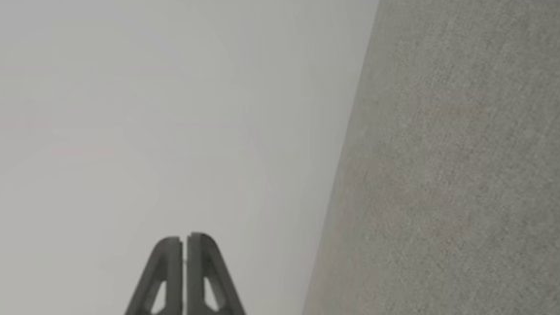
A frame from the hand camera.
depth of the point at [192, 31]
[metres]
Approx. 0.570 metres
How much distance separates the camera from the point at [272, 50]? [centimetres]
Approx. 60.0 centimetres
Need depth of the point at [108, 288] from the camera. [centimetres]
Approx. 68.3 centimetres
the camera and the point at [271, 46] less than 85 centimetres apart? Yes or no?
Yes
